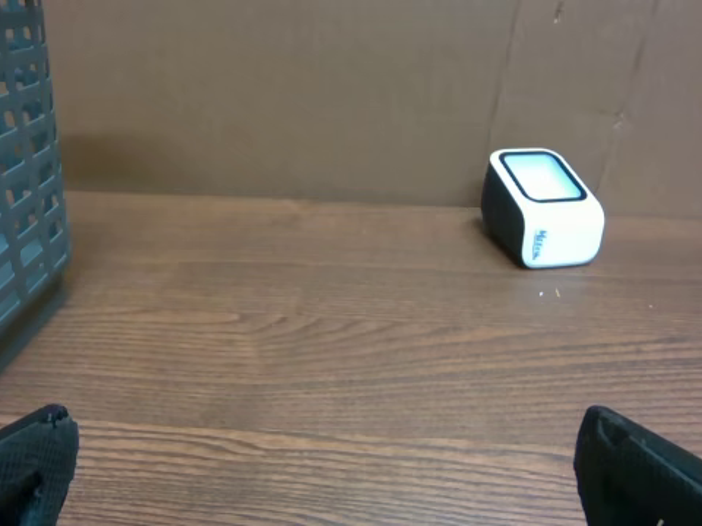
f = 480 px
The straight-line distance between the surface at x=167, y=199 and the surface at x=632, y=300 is 53.5 cm.
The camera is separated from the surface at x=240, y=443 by 28.7 cm.
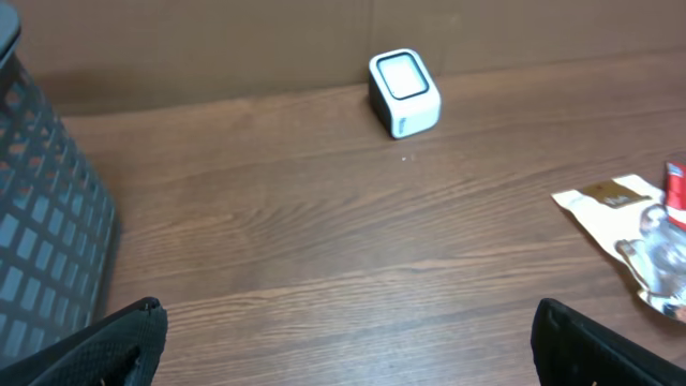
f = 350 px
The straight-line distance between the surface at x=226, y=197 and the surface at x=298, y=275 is 17.0 cm.
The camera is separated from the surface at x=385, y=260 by 46.6 cm.
